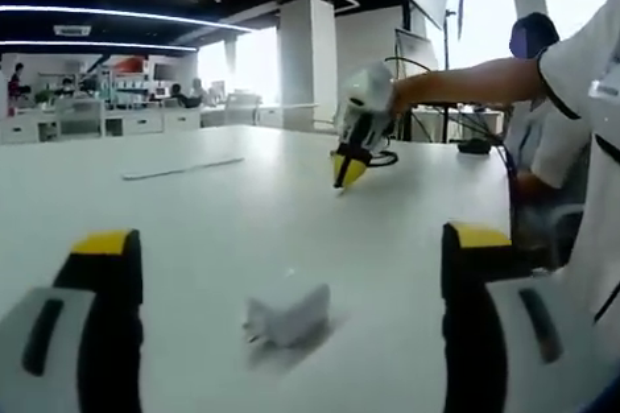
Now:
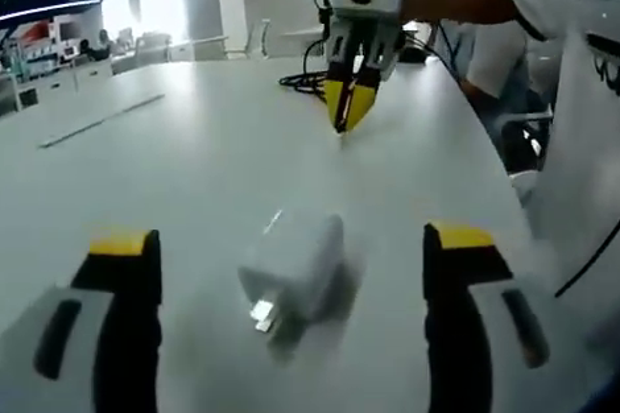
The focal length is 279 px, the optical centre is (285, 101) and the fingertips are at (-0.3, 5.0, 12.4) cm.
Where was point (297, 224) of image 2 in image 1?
[295, 282]
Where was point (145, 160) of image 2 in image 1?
[213, 213]
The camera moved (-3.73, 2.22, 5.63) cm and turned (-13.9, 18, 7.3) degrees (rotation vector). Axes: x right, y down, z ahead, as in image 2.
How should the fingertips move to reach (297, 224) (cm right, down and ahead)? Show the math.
Same point in image 1: (295, 282)
Lens distortion: too large to triangulate
Depth ≈ 11.4 cm
Right of the camera ≈ 0.5 cm
Down from the camera ≈ 5.4 cm
Offset = (right, down, depth) - fingertips = (0.5, 5.4, 11.4) - (-0.3, 5.0, 12.4) = (0.8, 0.4, -1.0) cm
Between the fingers? yes
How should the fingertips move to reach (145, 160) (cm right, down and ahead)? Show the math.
Same point in image 1: (213, 213)
Lens distortion: too large to triangulate
Depth ≈ 27.5 cm
Right of the camera ≈ -15.4 cm
Down from the camera ≈ 6.4 cm
Offset = (right, down, depth) - fingertips = (-15.4, 6.4, 27.5) - (-0.3, 5.0, 12.4) = (-15.1, 1.4, 15.1) cm
Between the fingers? no
